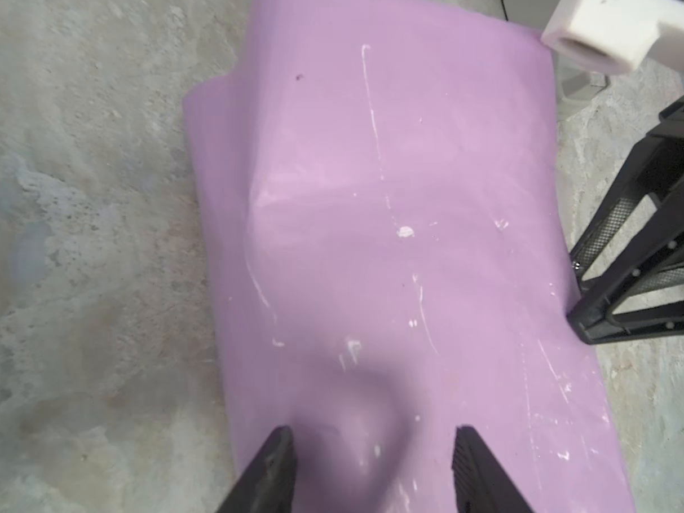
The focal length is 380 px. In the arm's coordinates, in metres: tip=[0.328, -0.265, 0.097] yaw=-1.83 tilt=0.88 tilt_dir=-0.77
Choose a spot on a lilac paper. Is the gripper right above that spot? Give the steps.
Lilac paper: at (373, 133)
Where the gripper would land: (357, 440)
Error right in the picture ≈ 0.003 m
Error up in the picture ≈ 0.083 m
Picture right, in the arm's axes = (cos(yaw), sin(yaw)) = (cos(-1.83), sin(-1.83)) = (-0.256, -0.967)
Picture up, in the arm's axes = (-sin(yaw), cos(yaw)) = (0.967, -0.256)
Move = error right × picture right + error up × picture up = 0.003 × (-0.256, -0.967) + 0.083 × (0.967, -0.256) = (0.079, -0.024) m
New position = tip + move = (0.328, -0.265) + (0.079, -0.024) = (0.407, -0.289) m
Distance to move = √(0.079² + (-0.024)²) = 0.083 m
Lined up (within 0.02 m)? 0.083 ≥ 0.02, so no
